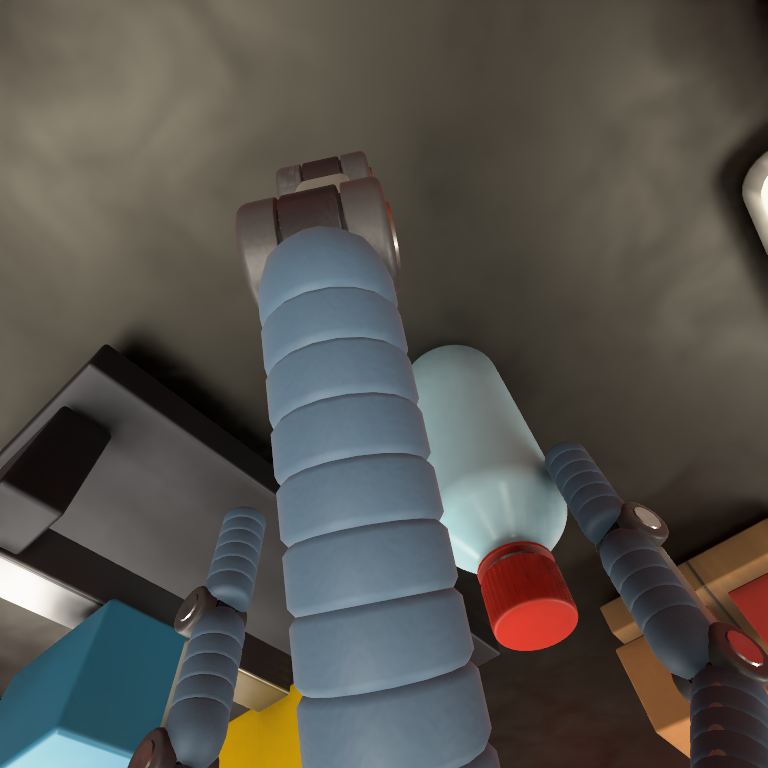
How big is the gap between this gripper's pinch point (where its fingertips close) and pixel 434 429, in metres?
0.052

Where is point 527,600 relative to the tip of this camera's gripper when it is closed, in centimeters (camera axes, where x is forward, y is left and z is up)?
(-2.0, -4.4, -5.8)

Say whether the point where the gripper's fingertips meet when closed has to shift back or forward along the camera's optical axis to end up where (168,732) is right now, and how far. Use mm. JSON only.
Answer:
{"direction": "back", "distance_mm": 50}

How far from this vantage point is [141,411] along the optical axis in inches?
9.55

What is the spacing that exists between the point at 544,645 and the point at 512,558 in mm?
30

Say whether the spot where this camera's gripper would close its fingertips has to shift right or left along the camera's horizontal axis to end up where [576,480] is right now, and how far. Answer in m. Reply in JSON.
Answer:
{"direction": "right", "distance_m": 0.065}

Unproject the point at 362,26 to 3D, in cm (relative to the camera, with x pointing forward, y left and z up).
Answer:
(20.1, 0.9, 14.3)

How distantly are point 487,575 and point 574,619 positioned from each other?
30 millimetres

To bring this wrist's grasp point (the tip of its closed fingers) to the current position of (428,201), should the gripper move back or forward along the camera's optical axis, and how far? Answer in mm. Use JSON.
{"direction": "forward", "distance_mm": 62}

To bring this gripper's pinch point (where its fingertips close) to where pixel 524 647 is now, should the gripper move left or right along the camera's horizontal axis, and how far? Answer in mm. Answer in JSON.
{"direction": "right", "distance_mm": 46}

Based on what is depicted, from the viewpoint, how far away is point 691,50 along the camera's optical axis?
215 mm

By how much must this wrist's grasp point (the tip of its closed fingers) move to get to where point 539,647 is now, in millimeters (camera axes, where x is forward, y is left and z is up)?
(-8, -51, -79)

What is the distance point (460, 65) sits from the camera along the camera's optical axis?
8.30 inches

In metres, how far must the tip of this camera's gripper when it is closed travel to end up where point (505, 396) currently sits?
0.085

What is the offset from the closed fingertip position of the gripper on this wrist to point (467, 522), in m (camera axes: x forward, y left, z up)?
(0.009, -0.030, -0.041)

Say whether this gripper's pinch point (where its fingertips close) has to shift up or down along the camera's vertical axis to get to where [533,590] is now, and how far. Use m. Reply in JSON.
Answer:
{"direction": "down", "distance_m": 0.055}

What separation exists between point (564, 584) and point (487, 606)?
2.6cm

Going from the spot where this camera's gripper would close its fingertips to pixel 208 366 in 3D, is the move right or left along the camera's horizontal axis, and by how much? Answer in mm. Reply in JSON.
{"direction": "left", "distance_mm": 96}

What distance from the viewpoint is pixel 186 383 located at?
0.910ft

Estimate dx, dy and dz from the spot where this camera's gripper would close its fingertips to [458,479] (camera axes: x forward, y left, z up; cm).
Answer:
(1.4, -2.8, -2.7)
